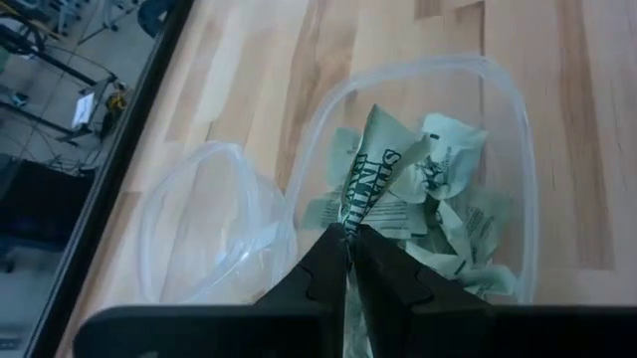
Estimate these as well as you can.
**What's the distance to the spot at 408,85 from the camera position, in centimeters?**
Approximately 19.8 centimeters.

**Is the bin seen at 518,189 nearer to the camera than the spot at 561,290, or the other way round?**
The spot at 561,290.

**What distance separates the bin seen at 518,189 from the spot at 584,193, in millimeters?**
Approximately 24 millimeters.

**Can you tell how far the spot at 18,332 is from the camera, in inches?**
Approximately 83.4 inches.

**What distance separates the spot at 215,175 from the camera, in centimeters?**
Approximately 26.8 centimeters.

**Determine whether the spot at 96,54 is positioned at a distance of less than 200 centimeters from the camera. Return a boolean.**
False

